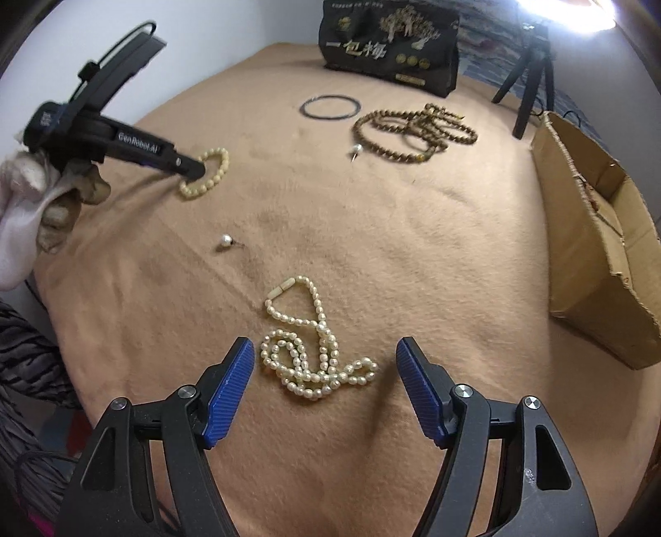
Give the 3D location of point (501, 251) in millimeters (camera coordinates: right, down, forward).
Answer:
(123, -16, 147)

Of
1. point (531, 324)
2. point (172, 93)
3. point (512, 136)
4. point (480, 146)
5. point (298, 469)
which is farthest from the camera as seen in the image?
point (172, 93)

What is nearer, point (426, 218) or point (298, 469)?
point (298, 469)

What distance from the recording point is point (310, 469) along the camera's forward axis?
0.10 m

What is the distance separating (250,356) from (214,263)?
7.8 centimetres

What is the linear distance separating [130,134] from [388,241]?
191 mm

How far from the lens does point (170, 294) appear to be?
0.496 feet

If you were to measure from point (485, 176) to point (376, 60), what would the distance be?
277 mm

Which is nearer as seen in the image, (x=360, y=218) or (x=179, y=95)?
(x=360, y=218)

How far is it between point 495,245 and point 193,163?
0.858 ft

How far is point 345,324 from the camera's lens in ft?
0.44

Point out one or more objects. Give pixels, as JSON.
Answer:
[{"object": "black printed bag", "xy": [391, 50]}, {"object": "tripod", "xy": [531, 91]}, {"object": "heaped pearl necklace", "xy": [308, 351]}, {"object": "cardboard box", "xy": [599, 248]}]

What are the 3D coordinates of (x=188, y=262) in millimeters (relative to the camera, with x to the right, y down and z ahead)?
(-97, -9, 162)

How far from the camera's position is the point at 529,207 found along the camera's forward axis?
6.56 inches

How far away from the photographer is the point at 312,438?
0.11 metres

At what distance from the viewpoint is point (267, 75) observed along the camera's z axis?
13.63 inches

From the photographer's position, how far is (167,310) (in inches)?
5.74

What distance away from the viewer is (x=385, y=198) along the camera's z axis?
0.571 ft
